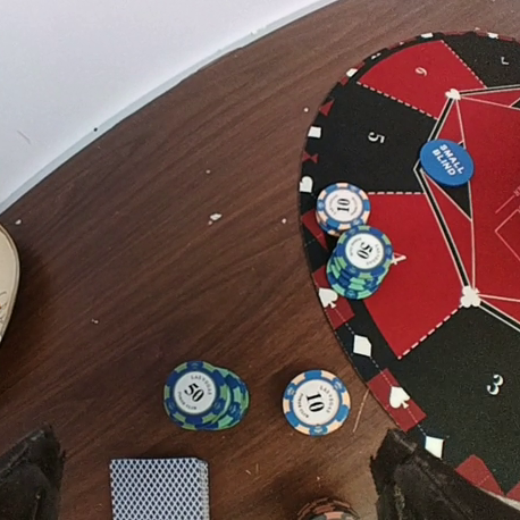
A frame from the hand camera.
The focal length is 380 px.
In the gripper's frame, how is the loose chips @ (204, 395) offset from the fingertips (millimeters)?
Left: 8 mm; down: 79 mm; forward: 104 mm.
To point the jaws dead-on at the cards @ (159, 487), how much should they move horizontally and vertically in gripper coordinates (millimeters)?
Left: 36 mm; down: 133 mm.
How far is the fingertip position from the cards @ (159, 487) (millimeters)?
154 mm.
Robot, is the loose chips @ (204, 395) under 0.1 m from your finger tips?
No.
